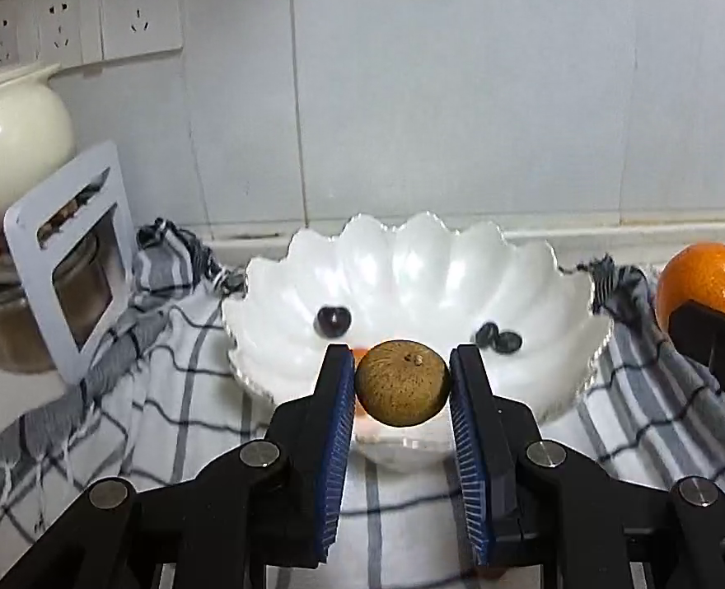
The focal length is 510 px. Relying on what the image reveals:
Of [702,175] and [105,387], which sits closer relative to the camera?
[105,387]

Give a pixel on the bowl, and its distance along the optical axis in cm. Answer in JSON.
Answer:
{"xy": [407, 264], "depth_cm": 48.0}

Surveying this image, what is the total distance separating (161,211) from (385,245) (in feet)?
0.792

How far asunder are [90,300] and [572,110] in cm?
50.1

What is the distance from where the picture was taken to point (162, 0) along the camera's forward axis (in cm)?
38.2

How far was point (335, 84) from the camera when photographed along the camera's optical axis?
43.3 cm

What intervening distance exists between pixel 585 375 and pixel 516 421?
235 millimetres

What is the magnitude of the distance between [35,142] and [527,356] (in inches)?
17.40

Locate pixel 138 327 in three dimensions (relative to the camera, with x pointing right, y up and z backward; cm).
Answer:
(-19.9, -3.4, -42.0)

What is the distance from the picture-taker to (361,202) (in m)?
0.499

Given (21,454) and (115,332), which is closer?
(21,454)

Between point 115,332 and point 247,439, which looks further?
point 115,332

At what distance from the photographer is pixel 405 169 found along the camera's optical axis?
1.574 ft

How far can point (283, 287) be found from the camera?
0.427 metres

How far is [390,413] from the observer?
11.8 centimetres

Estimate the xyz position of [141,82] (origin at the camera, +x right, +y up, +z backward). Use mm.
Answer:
(-220, 198, -428)

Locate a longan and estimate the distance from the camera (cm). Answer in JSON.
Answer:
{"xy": [403, 381], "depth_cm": 11.6}

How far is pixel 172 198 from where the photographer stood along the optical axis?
49.6cm

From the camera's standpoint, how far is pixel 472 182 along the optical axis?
1.595 feet
